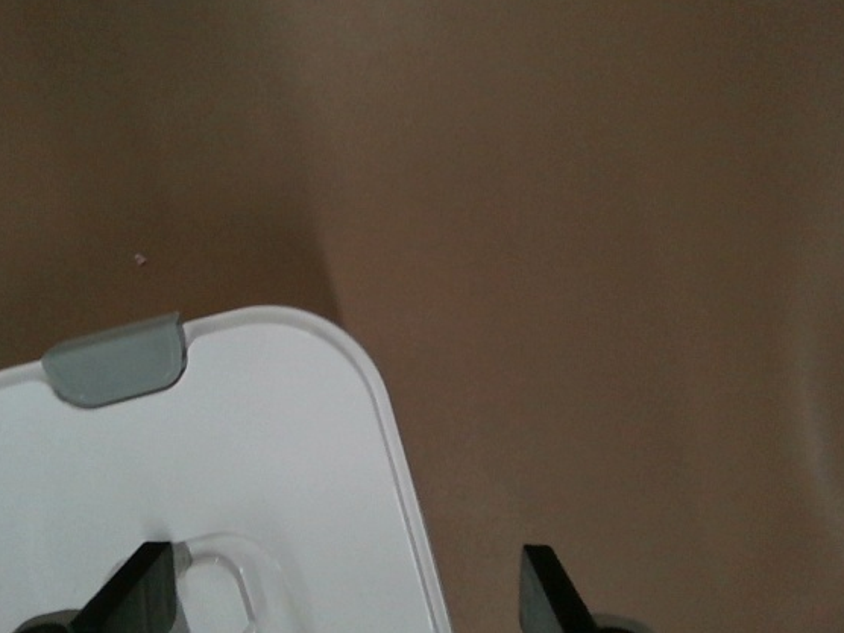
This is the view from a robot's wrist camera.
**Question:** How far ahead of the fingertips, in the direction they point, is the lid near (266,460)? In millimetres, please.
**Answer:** roughly 120 mm

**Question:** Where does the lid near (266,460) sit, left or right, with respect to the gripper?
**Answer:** left

